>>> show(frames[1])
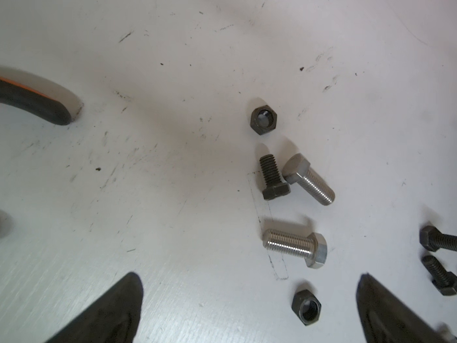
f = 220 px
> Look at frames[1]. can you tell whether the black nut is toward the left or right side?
right
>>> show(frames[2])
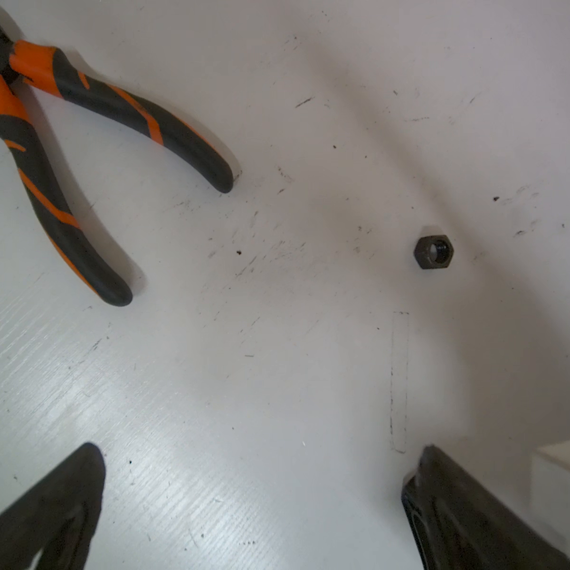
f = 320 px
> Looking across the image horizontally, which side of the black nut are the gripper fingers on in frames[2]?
left
